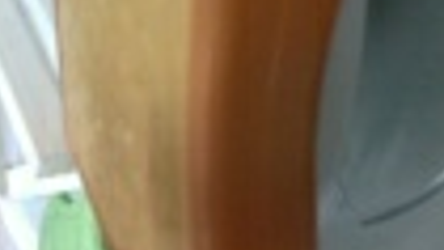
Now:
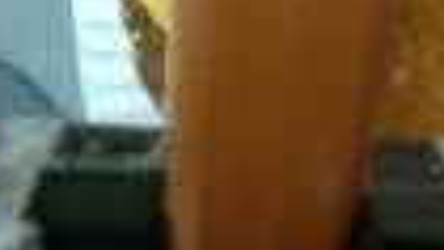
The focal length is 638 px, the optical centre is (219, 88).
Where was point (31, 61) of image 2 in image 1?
out of view
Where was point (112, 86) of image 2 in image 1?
out of view
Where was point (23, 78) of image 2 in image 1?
out of view
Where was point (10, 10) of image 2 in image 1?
out of view
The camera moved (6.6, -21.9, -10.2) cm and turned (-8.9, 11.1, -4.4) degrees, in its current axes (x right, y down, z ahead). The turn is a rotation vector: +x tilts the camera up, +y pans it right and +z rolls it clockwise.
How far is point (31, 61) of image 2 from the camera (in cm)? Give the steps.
Same point in image 1: out of view, so can't triangulate
Depth ≈ 24.9 cm
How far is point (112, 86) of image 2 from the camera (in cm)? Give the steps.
Same point in image 1: out of view, so can't triangulate
Depth ≈ 18.0 cm
